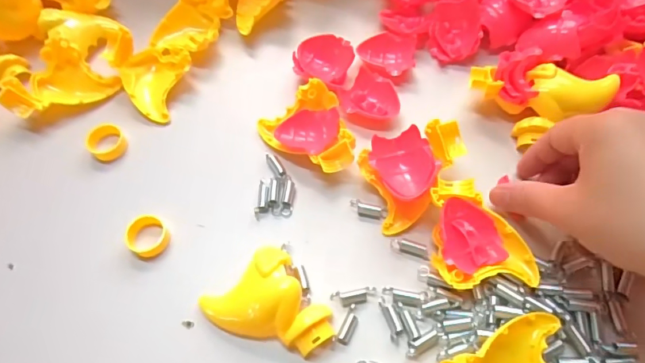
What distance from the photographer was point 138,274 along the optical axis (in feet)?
0.951

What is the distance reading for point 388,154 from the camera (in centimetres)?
30.1

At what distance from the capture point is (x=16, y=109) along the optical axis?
0.328 meters

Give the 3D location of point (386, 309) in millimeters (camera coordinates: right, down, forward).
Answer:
(38, 76, 270)

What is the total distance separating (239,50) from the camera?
1.230 feet

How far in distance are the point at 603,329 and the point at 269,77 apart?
0.919 feet

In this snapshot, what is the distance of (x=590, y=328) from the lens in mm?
260

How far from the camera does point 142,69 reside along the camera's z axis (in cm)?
35.9

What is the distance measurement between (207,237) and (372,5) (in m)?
0.241

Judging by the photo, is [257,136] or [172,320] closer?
[172,320]

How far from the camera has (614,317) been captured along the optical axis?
262 mm

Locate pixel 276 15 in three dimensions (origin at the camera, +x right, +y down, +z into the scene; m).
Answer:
(-0.040, -0.142, 0.391)

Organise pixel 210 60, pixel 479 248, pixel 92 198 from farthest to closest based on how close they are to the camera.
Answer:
pixel 210 60 > pixel 92 198 > pixel 479 248

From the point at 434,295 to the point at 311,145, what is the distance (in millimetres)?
130

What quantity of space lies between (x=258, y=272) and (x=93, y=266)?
11.7 centimetres

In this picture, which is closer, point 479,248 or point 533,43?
point 479,248

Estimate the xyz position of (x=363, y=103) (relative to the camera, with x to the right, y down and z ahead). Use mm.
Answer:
(30, -59, 340)

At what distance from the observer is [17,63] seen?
14.15 inches

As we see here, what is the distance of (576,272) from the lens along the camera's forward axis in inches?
11.17

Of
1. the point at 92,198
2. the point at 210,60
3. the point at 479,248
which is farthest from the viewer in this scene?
the point at 210,60

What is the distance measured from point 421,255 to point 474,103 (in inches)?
5.17

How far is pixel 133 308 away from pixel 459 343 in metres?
0.196

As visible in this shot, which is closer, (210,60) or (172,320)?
(172,320)
